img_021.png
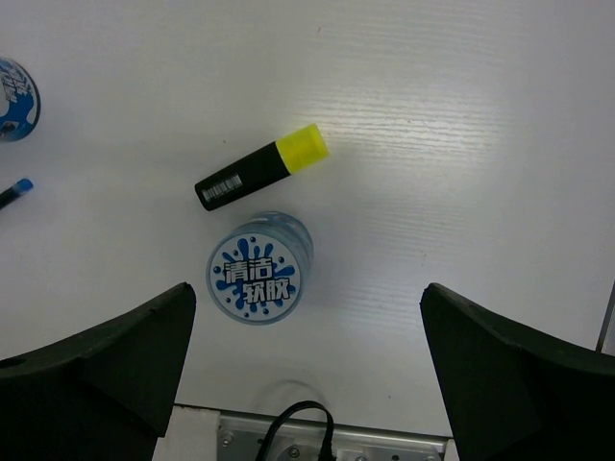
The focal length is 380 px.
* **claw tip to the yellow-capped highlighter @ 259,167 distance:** 15.2 cm
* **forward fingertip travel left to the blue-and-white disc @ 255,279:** 5.4 cm
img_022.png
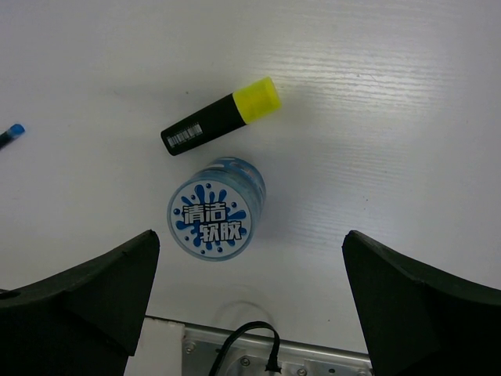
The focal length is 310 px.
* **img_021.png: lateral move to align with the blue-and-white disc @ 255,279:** 3.4 cm to the left
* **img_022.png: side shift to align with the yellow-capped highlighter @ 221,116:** 2.3 cm to the left
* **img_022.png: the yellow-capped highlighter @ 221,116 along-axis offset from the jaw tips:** 12.7 cm
